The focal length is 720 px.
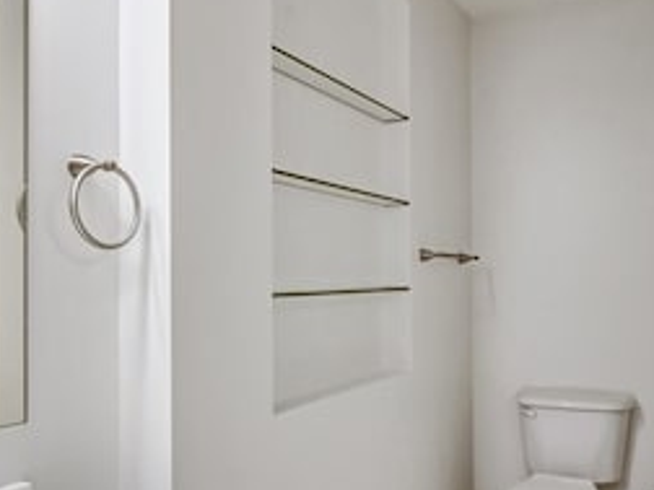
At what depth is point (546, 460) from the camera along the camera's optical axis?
2785 millimetres

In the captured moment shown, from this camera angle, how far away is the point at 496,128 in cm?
315

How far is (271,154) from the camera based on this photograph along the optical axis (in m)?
1.84

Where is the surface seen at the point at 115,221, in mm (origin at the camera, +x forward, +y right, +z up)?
(1542, -405, 44)

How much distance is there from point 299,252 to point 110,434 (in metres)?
0.82

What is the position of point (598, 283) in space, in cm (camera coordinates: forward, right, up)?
(291, 116, -17)

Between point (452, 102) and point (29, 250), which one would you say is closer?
point (29, 250)

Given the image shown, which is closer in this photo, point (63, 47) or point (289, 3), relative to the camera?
point (63, 47)

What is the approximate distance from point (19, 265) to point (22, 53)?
15.1 inches

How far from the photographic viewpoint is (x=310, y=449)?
75.3 inches

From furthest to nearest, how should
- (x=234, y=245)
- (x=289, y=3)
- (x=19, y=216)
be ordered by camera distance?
(x=289, y=3), (x=234, y=245), (x=19, y=216)

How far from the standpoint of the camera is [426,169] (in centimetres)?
271

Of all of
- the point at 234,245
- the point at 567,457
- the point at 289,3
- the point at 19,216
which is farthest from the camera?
the point at 567,457

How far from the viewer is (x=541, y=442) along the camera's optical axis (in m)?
2.80

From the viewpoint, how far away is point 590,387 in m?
2.90

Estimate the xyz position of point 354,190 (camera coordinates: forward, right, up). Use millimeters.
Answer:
(2266, 102, 167)

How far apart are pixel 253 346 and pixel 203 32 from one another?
0.70 m

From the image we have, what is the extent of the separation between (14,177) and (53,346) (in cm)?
32

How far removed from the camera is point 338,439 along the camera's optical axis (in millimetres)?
2051

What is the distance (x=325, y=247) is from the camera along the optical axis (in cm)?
230

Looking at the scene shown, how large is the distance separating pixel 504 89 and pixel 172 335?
7.14 feet

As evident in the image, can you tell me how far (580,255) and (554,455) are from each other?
2.78ft

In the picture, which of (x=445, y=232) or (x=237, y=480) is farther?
(x=445, y=232)
